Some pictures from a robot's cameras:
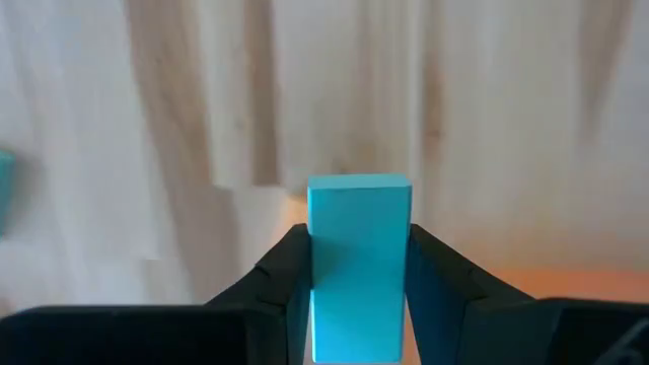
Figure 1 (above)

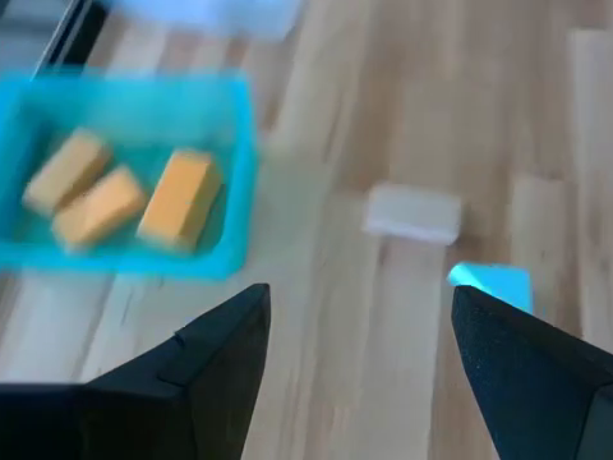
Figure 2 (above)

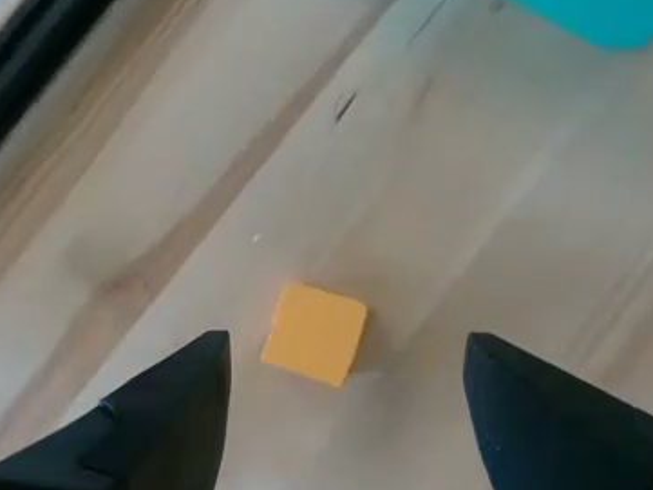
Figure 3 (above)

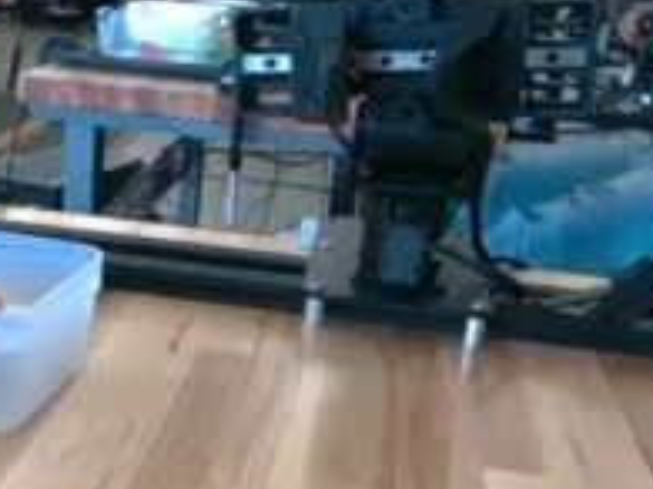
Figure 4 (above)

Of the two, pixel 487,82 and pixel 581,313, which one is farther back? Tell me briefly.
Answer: When pixel 487,82 and pixel 581,313 are compared by camera distance, the farther is pixel 581,313.
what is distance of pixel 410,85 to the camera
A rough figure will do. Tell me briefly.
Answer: From the lens, pixel 410,85 is about 61 centimetres away.
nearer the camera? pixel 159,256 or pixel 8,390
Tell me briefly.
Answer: Of pixel 159,256 and pixel 8,390, the shallower in depth is pixel 8,390.
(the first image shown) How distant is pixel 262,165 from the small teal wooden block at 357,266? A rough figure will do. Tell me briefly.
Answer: Going straight from the small teal wooden block at 357,266 to pixel 262,165 covers 13 centimetres.
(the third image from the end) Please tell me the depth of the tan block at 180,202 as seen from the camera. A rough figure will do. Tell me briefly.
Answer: The tan block at 180,202 has a depth from the camera of 28 centimetres.
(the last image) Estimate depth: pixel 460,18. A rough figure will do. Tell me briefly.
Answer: Relative to the camera, pixel 460,18 sits at a depth of 58 centimetres.
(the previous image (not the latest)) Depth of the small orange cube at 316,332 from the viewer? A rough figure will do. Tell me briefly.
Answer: The small orange cube at 316,332 is at a depth of 20 centimetres.
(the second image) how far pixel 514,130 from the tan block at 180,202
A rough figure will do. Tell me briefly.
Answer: The distance of pixel 514,130 from the tan block at 180,202 is about 24 centimetres.
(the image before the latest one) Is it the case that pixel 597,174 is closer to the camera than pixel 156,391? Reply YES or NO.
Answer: NO
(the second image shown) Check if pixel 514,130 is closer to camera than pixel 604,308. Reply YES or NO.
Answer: NO
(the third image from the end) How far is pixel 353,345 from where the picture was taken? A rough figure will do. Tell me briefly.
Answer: The range from the camera to pixel 353,345 is 26 centimetres.
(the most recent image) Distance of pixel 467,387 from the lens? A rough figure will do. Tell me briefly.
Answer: In camera coordinates, pixel 467,387 has a depth of 65 centimetres.
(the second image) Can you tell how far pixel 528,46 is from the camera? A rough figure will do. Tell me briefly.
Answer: Relative to the camera, pixel 528,46 sits at a depth of 33 centimetres.
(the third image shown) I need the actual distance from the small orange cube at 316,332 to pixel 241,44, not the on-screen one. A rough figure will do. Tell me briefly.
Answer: Measured in 3D, the distance from the small orange cube at 316,332 to pixel 241,44 is 12 centimetres.
